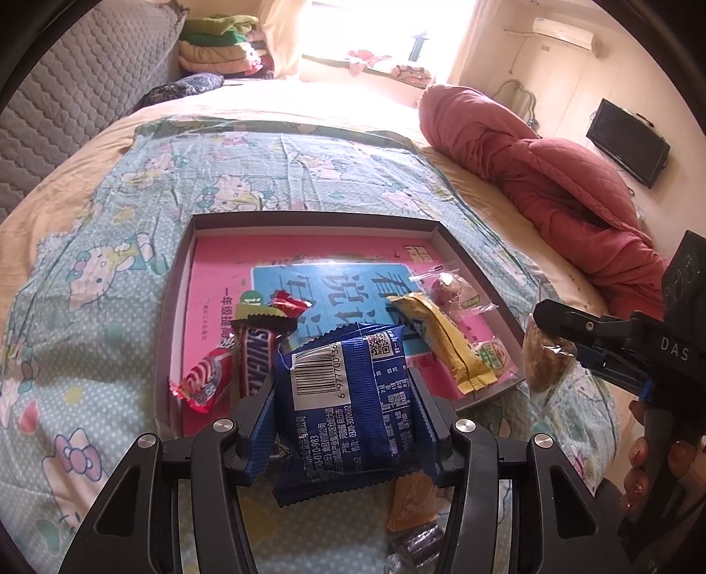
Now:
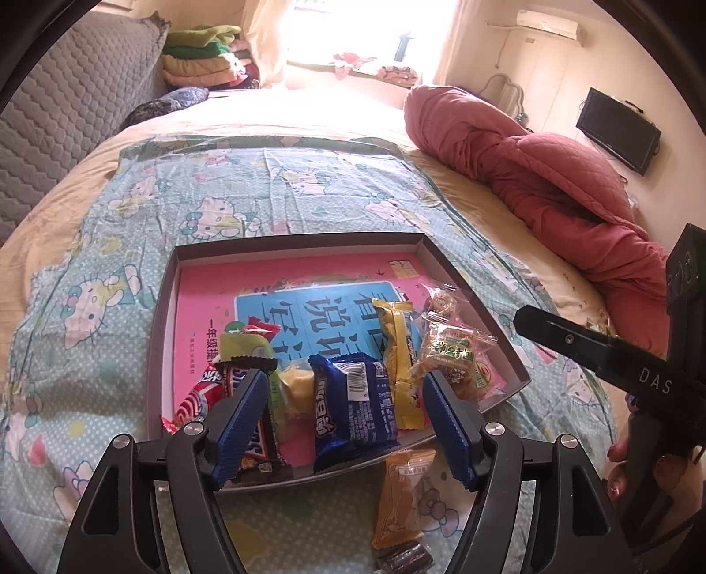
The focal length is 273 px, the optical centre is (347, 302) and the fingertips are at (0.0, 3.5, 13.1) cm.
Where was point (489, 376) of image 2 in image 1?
[504, 358]
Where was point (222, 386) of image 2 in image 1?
[237, 348]
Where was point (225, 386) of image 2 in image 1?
[239, 345]
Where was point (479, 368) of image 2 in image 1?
[495, 350]
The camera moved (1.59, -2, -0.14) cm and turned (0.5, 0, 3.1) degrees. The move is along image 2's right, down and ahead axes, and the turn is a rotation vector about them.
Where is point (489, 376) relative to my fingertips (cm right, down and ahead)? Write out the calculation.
Same point in image 1: (504, 358)
Lens distortion: too large to triangulate
Estimated depth ≈ 20.3 cm
Right of the camera ≈ 12.0 cm
Down from the camera ≈ 6.2 cm
From the fingertips = (right, down, depth) - fingertips = (12.0, 6.2, 20.3) - (0.0, 3.5, 13.1) = (12.0, 2.7, 7.2) cm
Between the fingers? no
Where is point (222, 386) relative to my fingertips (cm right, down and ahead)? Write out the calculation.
Same point in image 1: (237, 348)
Lens distortion: too large to triangulate
Estimated depth ≈ 15.9 cm
Right of the camera ≈ -8.2 cm
Down from the camera ≈ 5.4 cm
From the fingertips = (right, down, depth) - fingertips = (-8.2, 5.4, 15.9) - (0.0, 3.5, 13.1) = (-8.2, 1.9, 2.8) cm
Between the fingers? no
